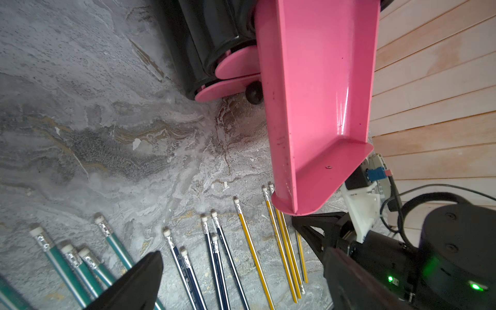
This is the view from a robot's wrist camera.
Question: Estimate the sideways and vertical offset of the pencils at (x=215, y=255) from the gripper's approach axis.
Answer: The gripper should go 4 cm left and 11 cm down.

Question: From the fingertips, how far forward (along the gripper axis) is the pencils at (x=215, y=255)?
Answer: 8 cm more.

